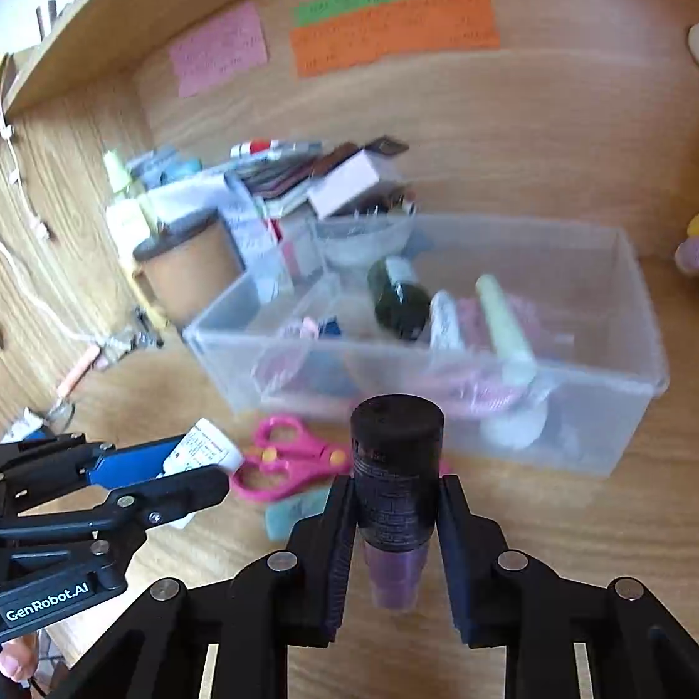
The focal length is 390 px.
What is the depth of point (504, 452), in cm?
19.9
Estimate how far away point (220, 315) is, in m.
0.23
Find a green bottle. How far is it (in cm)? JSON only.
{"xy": [400, 300], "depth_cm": 26.3}
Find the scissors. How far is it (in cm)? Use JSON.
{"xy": [306, 459], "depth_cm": 22.4}
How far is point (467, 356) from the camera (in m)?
0.15
